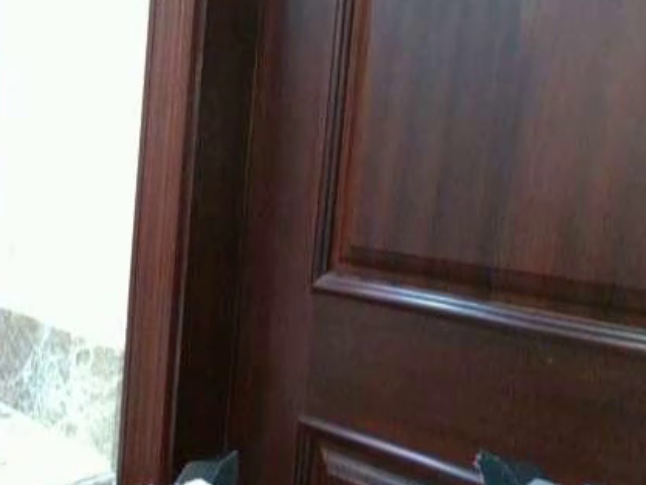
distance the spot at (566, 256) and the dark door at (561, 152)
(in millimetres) The distance is about 79 millimetres.
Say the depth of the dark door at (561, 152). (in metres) I'd estimate 0.509 metres.
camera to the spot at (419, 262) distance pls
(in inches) Looks like 22.7 inches.
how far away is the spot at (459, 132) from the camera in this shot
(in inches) Depth: 22.2 inches.
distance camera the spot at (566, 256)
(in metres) Depth: 0.500 metres.
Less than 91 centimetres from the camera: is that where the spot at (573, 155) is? yes
